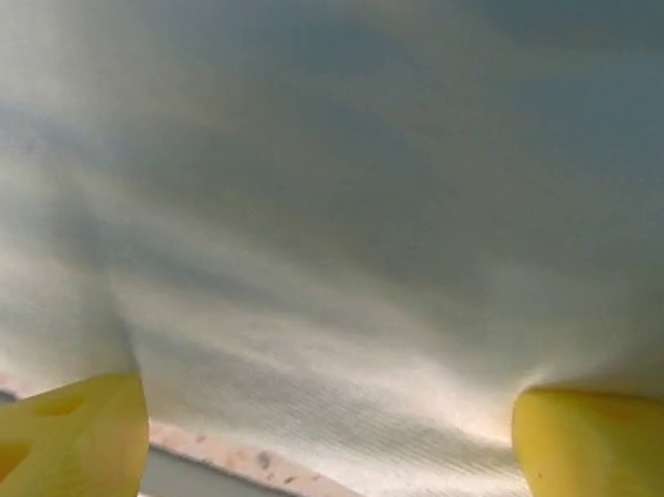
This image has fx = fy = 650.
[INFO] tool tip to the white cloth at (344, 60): 5.5 centimeters
